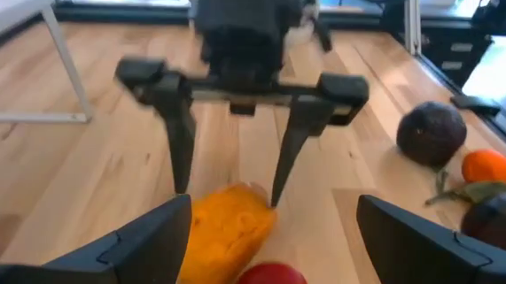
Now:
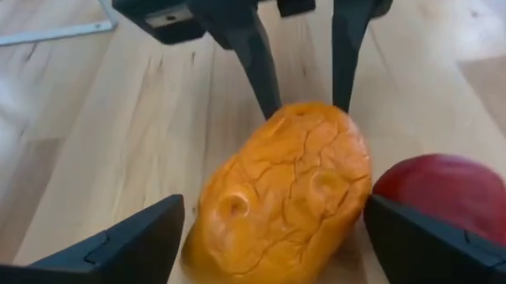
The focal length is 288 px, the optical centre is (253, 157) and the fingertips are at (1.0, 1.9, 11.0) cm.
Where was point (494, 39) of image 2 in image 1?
[360, 175]
